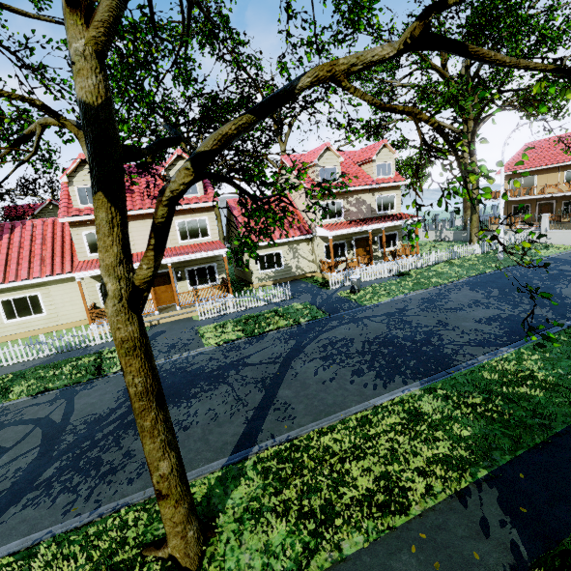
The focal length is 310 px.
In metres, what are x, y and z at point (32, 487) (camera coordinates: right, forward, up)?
(-5.62, 6.79, -4.48)

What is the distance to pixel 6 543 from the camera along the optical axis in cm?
558

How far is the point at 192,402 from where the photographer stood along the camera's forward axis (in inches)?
367

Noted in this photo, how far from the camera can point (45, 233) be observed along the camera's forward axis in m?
19.0

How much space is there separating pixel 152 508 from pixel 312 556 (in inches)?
128

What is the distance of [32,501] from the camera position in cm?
640

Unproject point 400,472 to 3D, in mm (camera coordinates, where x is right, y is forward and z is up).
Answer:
(2183, 5880, -3566)

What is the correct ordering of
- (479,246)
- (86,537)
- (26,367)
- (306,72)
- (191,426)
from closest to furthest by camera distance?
(306,72) → (86,537) → (191,426) → (26,367) → (479,246)

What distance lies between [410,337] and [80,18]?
12.0 m

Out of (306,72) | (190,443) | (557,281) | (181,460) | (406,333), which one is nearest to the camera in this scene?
(306,72)

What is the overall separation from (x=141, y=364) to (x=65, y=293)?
18009 mm

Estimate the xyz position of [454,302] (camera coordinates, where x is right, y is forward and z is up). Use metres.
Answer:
(8.13, 14.94, -0.84)

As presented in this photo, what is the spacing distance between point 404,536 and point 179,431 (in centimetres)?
568

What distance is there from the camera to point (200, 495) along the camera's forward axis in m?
6.04

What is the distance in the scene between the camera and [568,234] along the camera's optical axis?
24.4 m

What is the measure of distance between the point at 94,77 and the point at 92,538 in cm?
716

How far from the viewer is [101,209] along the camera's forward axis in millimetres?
3452

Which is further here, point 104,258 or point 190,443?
point 190,443

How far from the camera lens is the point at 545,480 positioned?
533 cm

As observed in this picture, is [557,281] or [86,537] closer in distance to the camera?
[86,537]

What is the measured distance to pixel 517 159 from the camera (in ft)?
121

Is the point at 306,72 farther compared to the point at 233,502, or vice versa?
the point at 233,502

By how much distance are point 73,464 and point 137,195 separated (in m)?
15.2
